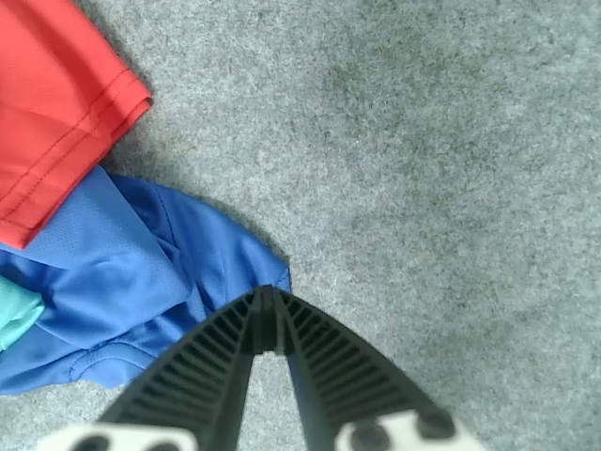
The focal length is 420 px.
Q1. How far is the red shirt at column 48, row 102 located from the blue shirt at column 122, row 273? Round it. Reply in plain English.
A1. They're about 9 centimeters apart.

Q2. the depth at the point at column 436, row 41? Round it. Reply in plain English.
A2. Estimated at 23 centimeters.

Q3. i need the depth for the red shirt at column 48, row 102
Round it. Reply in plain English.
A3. About 20 centimeters from the camera.

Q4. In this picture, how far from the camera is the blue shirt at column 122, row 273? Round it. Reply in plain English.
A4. It's about 21 centimeters away.

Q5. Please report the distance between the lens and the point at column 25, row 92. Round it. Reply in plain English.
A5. Estimated at 20 centimeters.

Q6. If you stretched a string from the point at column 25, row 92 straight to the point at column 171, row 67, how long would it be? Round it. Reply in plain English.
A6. approx 7 centimeters

